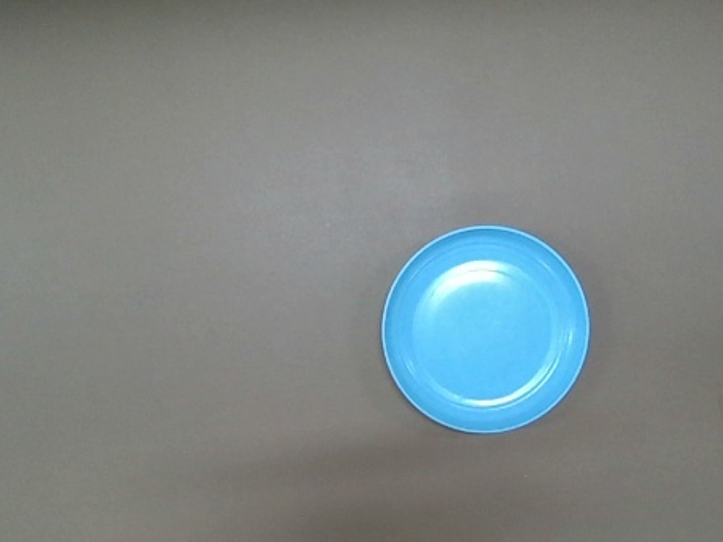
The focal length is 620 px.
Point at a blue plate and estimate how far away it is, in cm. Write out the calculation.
Pixel: (485, 325)
Edges: (412, 402), (558, 256)
Size in the image = sqrt((558 - 412)^2 + (402 - 256)^2) = 206 px
Physical size: about 19.6 cm
Depth = focal length * physical size / size in the image = 620 * 19.6 / 206 = 59.0 cm
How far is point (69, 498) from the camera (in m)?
0.621
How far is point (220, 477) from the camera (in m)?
0.620
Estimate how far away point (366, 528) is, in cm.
62.5
